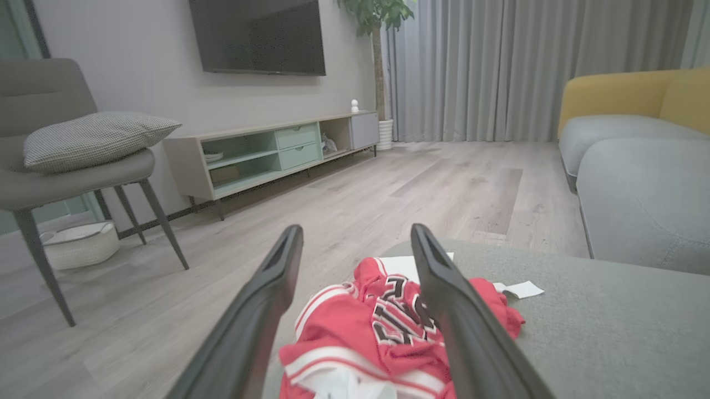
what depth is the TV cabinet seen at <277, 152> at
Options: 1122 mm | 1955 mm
1955 mm

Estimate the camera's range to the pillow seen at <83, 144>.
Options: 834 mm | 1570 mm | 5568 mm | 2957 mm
834 mm

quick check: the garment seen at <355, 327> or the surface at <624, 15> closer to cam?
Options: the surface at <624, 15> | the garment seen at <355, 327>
the garment seen at <355, 327>

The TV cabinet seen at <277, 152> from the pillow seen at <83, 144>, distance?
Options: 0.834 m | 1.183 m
1.183 m

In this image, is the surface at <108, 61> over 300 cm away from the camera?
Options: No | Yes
No

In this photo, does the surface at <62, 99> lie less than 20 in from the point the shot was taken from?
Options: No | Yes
No

